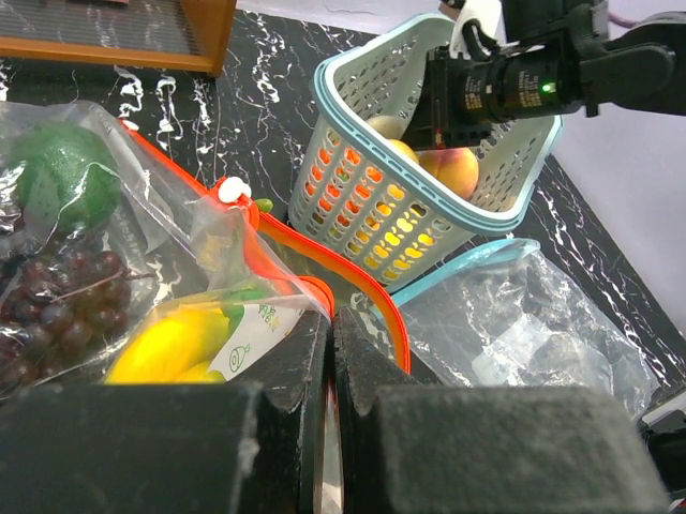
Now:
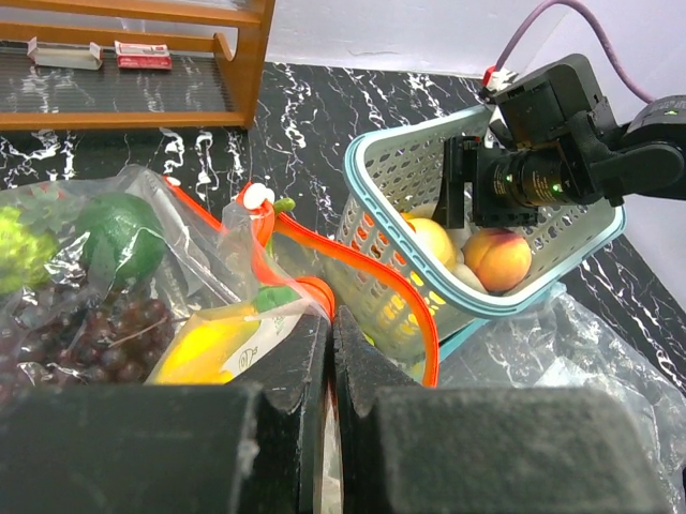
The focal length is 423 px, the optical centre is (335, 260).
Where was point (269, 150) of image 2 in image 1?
[239, 102]
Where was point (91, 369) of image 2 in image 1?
[28, 328]
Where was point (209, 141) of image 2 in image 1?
[172, 87]
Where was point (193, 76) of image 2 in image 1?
[153, 14]
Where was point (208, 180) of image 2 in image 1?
[171, 128]
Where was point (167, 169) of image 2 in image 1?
[123, 113]
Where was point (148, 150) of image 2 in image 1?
[100, 90]
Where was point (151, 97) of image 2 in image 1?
[104, 32]
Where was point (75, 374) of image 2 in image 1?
[7, 333]
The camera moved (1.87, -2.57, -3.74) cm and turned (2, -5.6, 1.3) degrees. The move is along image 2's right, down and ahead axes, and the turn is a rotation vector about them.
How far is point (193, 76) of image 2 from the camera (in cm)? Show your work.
In image 1: (153, 14)
Lens distortion: small
Without the rotation = (153, 14) rotated by (-2, 5.6, -1.3) degrees = (198, 45)
Parallax in y = 45 − 76 = -31 px
Pixels from centre = 45 − 260 = -215 px
Depth = (focal length × move down − pixels from centre × move ahead) / parallax = (423 × (-2.57) − (-215) × (-3.74)) / (-31) = (-1087.11 − 804.1) / (-31) = -1891.21 / (-31) = 61.0 cm
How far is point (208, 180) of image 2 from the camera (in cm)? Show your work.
In image 1: (171, 128)
Lens distortion: small
Without the rotation = (171, 128) rotated by (-2, 5.6, -1.3) degrees = (216, 151)
Parallax in y = 151 − 180 = -29 px
Pixels from centre = 151 − 260 = -109 px
Depth = (focal length × move down − pixels from centre × move ahead) / parallax = (423 × (-2.57) − (-109) × (-3.74)) / (-29) = (-1087.11 − 407.66) / (-29) = -1494.77 / (-29) = 51.5 cm
